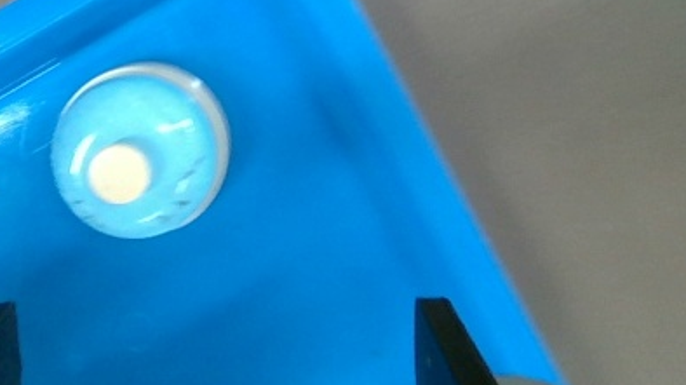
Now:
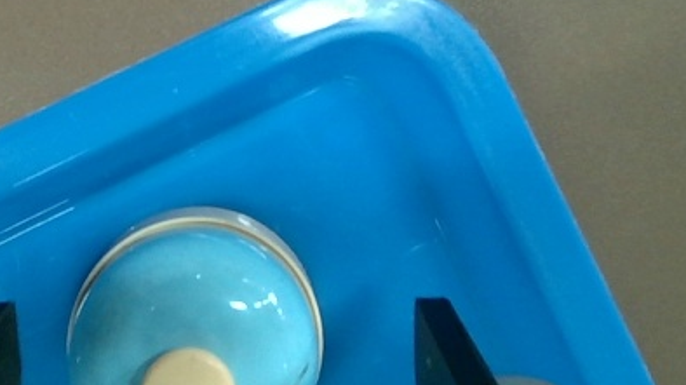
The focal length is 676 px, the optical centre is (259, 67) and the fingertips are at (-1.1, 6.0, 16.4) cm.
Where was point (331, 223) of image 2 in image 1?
[238, 73]
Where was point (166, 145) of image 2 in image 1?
[112, 17]
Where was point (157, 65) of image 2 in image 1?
out of view
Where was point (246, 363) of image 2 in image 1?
[160, 156]
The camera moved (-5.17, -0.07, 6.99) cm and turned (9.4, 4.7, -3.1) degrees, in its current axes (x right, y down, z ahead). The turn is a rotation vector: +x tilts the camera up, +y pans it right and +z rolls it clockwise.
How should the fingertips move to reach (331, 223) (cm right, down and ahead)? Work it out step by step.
Same point in image 1: (238, 73)
Lens distortion: small
Corrected for the turn = (238, 73) rotated by (-9.4, -4.7, 3.1) degrees = (178, 183)
Shift in x = 178 - 331 = -153 px
Pixels from centre = 178 - 259 = -81 px
Depth = (focal length * move right - pixels from centre * move ahead) / shift = (676 * (-5.17) - (-81) * 6.99) / (-153) = (-3494.92 - (-566.19)) / (-153) = -2928.73 / (-153) = 19.1 cm
Right of the camera = (x - centre x) * depth / focal length = (331 - 259) * 19.1 / 676 = 2.0 cm
Down from the camera = (y - centre y) * depth / focal length = (223 - 67) * 19.1 / 676 = 4.4 cm
Offset = (right, down, depth) - fingertips = (2.0, 4.4, 19.1) - (-1.1, 6.0, 16.4) = (3.1, -1.6, 2.7) cm
Would closing now pinch that exact spot? no
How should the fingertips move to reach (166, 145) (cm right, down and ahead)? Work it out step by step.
Same point in image 1: (112, 17)
Lens distortion: small
Corrected for the turn = (112, 17) rotated by (-9.4, -4.7, 3.1) degrees = (53, 119)
Shift in x = 53 - 166 = -113 px
Pixels from centre = 53 - 259 = -206 px
Depth = (focal length * move right - pixels from centre * move ahead) / shift = (676 * (-5.17) - (-206) * 6.99) / (-113) = (-3494.92 - (-1439.94)) / (-113) = -2054.98 / (-113) = 18.2 cm
Right of the camera = (x - centre x) * depth / focal length = (166 - 259) * 18.2 / 676 = -2.5 cm
Down from the camera = (y - centre y) * depth / focal length = (145 - 67) * 18.2 / 676 = 2.1 cm
Offset = (right, down, depth) - fingertips = (-2.5, 2.1, 18.2) - (-1.1, 6.0, 16.4) = (-1.4, -3.9, 1.8) cm
Would closing now pinch that exact spot? no
